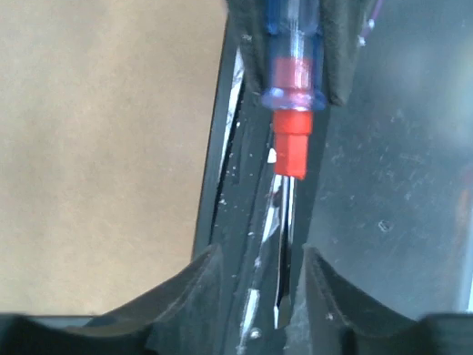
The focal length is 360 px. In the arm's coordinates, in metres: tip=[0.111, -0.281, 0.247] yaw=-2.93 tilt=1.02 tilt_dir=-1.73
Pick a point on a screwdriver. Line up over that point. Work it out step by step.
Screwdriver: at (293, 95)
Where the gripper would land: (152, 238)
Error right in the picture ≈ -0.012 m (as if seen from straight overhead; perspective puts the point's pixel right of the landing spot)
Error up in the picture ≈ 0.052 m
Picture right, in the arm's axes = (cos(yaw), sin(yaw)) = (cos(-2.93), sin(-2.93)) = (-0.978, -0.210)
Picture up, in the arm's axes = (-sin(yaw), cos(yaw)) = (0.210, -0.978)
Move = error right * picture right + error up * picture up = -0.012 * (-0.978, -0.210) + 0.052 * (0.210, -0.978) = (0.023, -0.048) m
Goal = tip + move = (0.111, -0.281) + (0.023, -0.048) = (0.134, -0.329) m
Length of the move = sqrt(0.023^2 + (-0.048)^2) = 0.053 m
Lined up before the move (within 0.02 m)? 0.053 >= 0.02, so no
